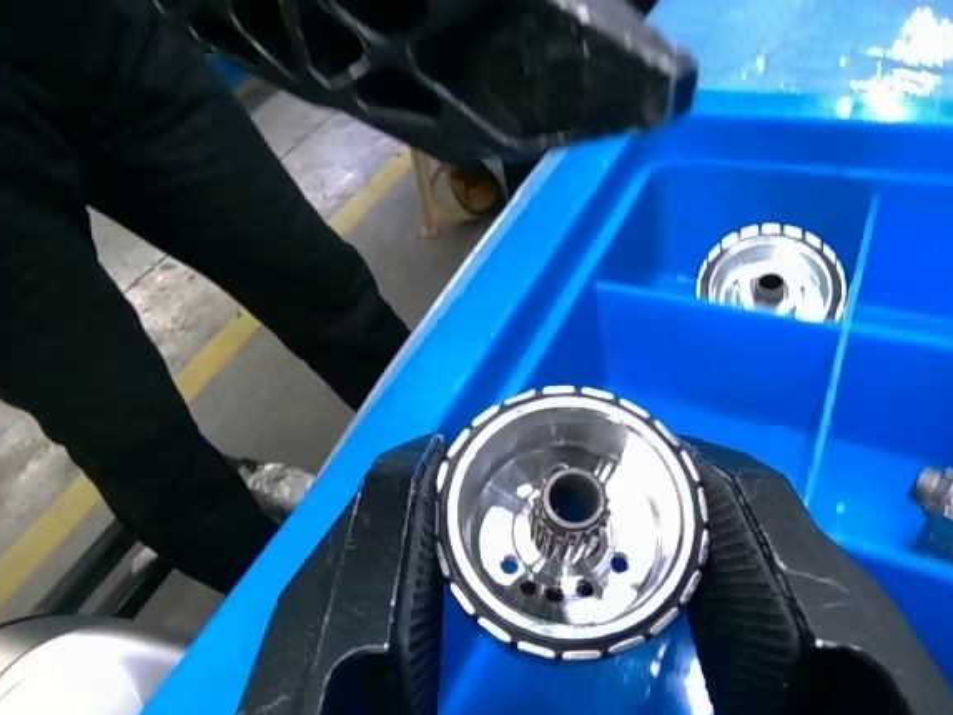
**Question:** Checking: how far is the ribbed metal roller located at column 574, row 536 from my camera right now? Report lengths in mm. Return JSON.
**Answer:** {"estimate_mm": 81}

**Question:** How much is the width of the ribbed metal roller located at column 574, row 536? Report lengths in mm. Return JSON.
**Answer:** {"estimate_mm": 33}

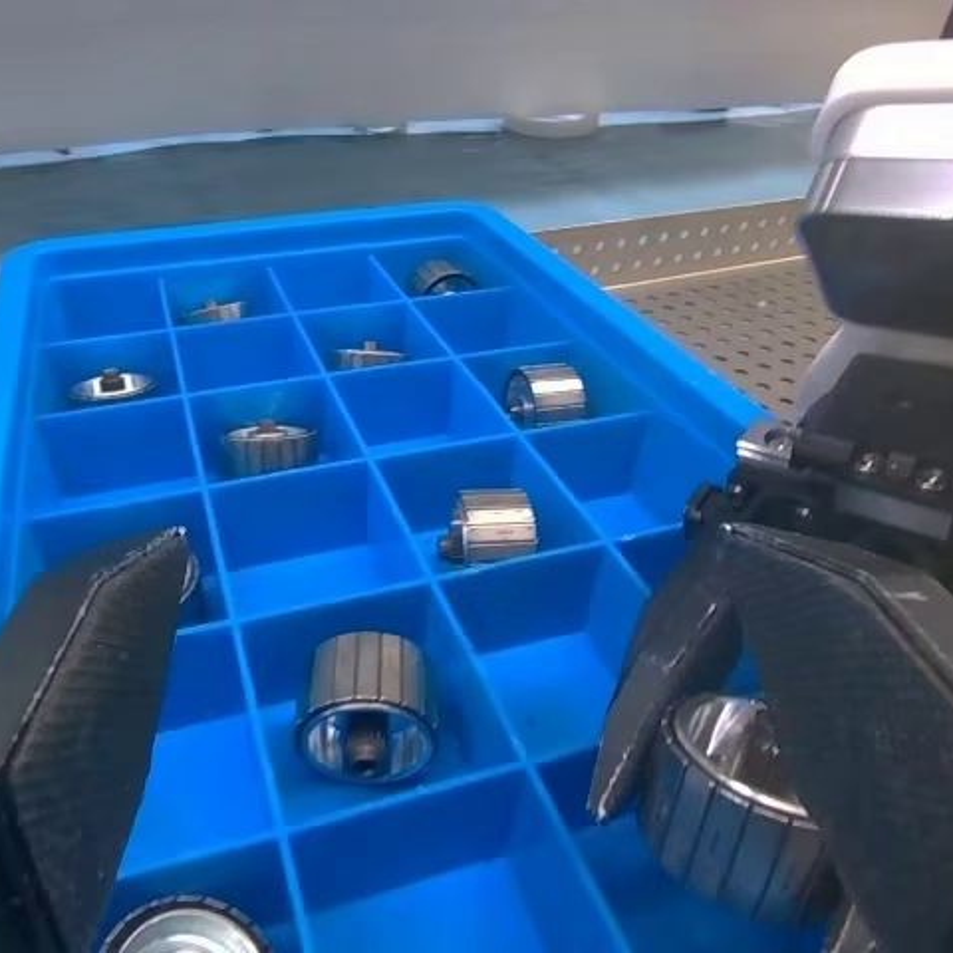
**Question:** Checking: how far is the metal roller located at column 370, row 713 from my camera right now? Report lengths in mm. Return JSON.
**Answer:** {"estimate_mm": 185}

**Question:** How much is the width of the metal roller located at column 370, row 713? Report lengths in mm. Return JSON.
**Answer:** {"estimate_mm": 31}

